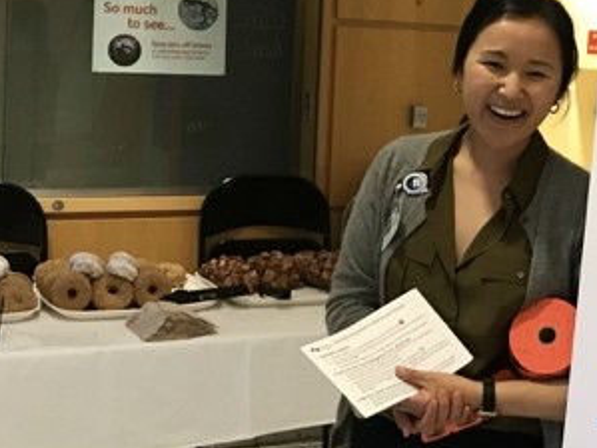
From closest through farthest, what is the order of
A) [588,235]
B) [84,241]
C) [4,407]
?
[588,235] → [4,407] → [84,241]

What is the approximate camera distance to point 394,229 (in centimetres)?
176

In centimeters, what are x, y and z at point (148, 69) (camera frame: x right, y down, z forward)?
(-54, -56, 425)

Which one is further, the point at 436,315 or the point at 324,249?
the point at 324,249

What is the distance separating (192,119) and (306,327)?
1473 millimetres

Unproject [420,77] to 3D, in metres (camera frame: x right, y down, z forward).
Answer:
(0.47, -0.57, 4.42)

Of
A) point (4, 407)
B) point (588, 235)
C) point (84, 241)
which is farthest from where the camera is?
point (84, 241)

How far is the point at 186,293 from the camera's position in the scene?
10.5 feet

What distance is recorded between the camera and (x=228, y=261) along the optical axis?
349cm

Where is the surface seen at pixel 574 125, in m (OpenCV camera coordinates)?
(1.63, -0.59, 6.64)

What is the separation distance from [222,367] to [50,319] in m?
0.48

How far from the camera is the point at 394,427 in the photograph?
1698mm

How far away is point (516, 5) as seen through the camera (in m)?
1.67

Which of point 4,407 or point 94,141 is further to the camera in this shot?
point 94,141

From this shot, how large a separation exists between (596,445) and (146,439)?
1510mm

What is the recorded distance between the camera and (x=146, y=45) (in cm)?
423

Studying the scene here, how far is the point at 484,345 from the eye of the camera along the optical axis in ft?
5.49

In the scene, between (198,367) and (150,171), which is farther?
(150,171)

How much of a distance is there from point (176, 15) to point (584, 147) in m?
3.11

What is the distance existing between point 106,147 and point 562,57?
109 inches

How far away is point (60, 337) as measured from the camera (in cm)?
291

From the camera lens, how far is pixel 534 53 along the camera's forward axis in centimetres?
165

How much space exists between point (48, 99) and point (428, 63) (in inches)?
55.6
